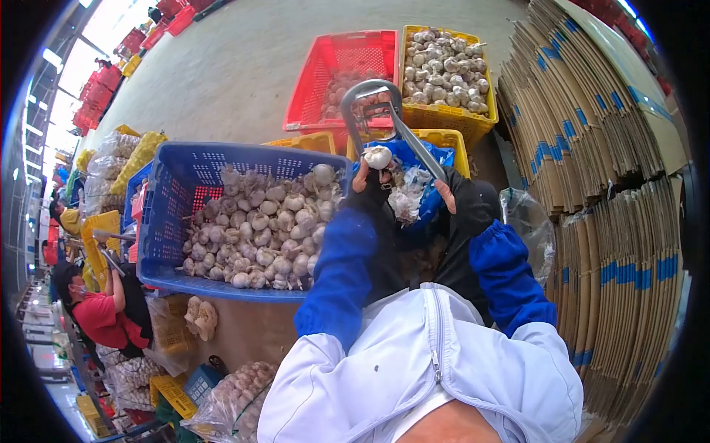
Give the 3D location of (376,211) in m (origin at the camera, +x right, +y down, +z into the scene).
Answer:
(0.049, -0.016, 0.434)

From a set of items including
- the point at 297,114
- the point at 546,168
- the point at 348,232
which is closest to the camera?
the point at 348,232

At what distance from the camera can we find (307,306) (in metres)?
0.354

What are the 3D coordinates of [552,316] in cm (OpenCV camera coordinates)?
(34.5, 16.6, 24.4)

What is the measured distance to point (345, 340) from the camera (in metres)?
0.324

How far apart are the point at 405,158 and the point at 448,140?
180 mm

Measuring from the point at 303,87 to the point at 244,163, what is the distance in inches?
18.58

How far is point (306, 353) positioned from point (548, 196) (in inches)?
31.46

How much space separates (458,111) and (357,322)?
0.750 meters

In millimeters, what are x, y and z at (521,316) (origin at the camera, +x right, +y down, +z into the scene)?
(278, 157, 267)

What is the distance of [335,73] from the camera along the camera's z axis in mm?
1076

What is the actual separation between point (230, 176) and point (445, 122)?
2.677ft

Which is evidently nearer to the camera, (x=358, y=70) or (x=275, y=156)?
(x=275, y=156)

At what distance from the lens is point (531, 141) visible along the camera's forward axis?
591 mm

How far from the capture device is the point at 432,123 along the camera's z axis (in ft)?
2.682

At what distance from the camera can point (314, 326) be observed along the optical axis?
32.1 centimetres

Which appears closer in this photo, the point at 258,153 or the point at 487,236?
the point at 487,236

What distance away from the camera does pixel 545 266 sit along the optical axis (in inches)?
15.35

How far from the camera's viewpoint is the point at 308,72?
2.819ft

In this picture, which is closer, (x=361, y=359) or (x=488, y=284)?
(x=361, y=359)

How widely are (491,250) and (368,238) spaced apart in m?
0.217

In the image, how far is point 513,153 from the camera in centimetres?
75.3

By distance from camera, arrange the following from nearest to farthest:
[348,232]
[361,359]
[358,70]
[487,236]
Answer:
[361,359] < [487,236] < [348,232] < [358,70]
